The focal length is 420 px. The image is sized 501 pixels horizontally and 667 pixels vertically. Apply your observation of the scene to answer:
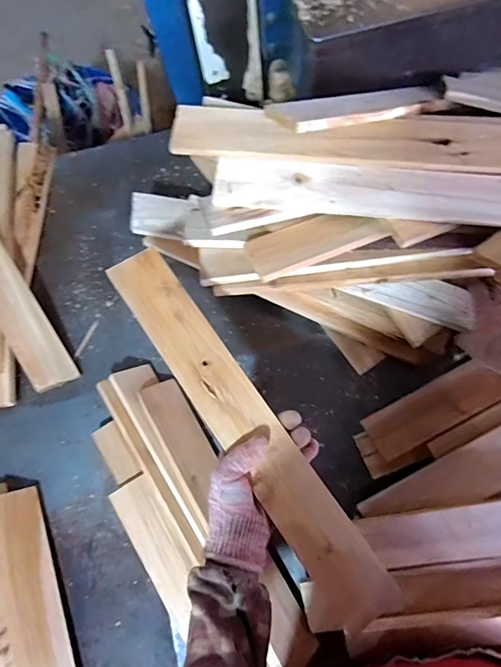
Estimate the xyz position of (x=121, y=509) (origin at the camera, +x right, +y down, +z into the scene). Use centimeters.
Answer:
(-18.5, 25.7, 61.8)

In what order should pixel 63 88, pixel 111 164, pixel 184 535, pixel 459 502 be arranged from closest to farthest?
pixel 459 502 < pixel 184 535 < pixel 111 164 < pixel 63 88

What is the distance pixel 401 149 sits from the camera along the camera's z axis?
587 millimetres

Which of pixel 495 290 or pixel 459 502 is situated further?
pixel 495 290

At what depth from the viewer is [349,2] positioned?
22.33 inches

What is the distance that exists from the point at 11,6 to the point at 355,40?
73.89 inches

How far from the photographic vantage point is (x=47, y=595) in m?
0.616

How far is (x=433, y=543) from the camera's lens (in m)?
0.537

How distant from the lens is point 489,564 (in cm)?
52.4

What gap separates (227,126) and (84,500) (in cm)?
59.8

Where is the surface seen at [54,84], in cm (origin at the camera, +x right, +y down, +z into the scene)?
(-50.1, -64.0, 112.3)

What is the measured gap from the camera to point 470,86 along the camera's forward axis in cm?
62.7

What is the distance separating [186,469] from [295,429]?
0.221 meters

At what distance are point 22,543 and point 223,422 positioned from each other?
1.295 feet

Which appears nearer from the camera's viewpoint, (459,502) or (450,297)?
(459,502)

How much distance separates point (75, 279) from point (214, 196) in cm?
32.9

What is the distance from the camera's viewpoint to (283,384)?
27.27 inches

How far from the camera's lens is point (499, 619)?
519 millimetres

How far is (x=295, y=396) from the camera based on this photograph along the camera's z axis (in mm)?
684

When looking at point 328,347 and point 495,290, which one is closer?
point 495,290

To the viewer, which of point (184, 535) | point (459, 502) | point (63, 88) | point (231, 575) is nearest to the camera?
point (231, 575)

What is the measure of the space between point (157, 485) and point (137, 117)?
97.0 cm

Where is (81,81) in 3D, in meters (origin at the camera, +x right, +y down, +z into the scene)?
(-0.446, -0.665, 1.155)
